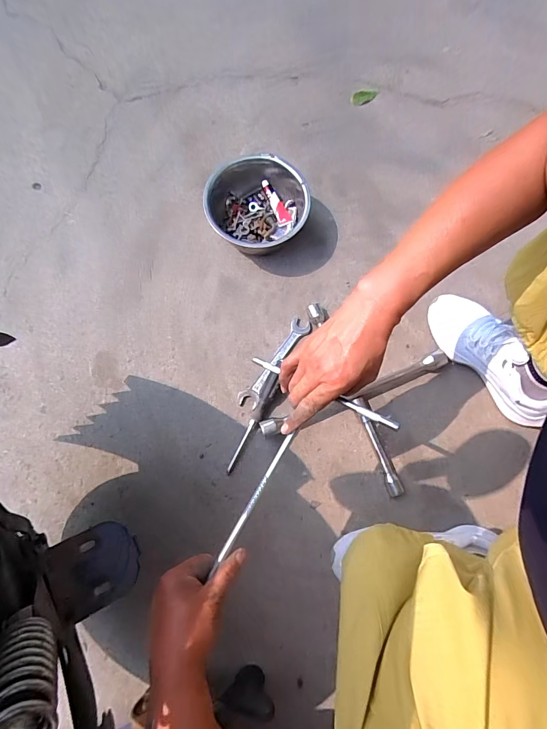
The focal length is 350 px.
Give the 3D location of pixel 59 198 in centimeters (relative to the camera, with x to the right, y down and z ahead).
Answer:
(-40.6, -31.5, 66.9)

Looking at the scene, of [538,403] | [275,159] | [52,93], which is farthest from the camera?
[52,93]

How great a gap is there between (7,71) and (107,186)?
0.34 metres

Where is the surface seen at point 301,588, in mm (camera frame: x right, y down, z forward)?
(43, 342, 538)

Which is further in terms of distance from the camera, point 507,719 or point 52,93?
point 52,93

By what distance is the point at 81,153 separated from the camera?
2.235 ft

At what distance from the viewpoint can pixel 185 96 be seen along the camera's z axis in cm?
69.3

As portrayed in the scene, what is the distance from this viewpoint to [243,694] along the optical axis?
48.4 cm

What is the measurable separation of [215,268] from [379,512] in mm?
510

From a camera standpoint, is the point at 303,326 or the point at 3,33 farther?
the point at 3,33

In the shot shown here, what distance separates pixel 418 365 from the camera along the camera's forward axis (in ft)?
1.99

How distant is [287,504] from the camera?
571 millimetres

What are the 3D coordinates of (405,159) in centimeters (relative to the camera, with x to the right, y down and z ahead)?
(26.2, -40.8, 70.4)

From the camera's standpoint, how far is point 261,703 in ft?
1.56

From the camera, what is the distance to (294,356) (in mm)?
394

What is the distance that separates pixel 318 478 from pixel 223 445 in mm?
168

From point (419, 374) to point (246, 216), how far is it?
421 mm

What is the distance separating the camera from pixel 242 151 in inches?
28.13

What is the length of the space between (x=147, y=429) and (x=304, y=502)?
11.25 inches

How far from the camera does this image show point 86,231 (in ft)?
2.15

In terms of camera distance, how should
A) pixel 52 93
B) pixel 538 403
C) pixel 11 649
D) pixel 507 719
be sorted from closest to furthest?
pixel 507 719 → pixel 11 649 → pixel 538 403 → pixel 52 93

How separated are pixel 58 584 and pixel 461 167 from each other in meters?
0.93

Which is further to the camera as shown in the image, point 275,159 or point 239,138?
point 239,138
